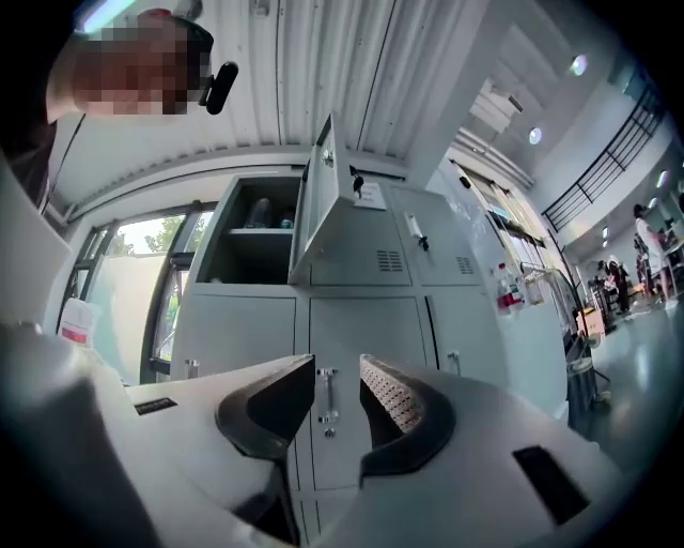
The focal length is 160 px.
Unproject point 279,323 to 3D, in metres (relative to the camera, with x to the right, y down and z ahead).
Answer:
(-0.127, 0.101, 0.315)

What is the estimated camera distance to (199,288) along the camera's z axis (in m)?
0.314

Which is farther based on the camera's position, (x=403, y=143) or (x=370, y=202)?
(x=403, y=143)

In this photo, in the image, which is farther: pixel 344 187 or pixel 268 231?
pixel 268 231

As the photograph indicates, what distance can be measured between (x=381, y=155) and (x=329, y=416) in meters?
1.868

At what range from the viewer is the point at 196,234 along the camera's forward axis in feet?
3.839

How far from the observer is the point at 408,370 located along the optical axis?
0.243ft

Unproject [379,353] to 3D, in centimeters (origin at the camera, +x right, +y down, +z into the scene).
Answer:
(8.3, 16.7, 31.6)

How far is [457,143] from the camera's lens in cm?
250.5

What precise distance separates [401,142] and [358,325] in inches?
68.36

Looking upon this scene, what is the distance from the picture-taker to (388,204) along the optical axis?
52.9 centimetres

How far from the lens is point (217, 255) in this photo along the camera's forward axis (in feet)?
1.333

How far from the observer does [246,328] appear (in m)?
0.299

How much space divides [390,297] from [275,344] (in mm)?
277

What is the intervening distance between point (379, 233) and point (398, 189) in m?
0.276

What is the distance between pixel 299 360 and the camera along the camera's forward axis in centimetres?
9.2

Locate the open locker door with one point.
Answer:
[326, 203]

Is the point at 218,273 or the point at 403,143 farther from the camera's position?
the point at 403,143
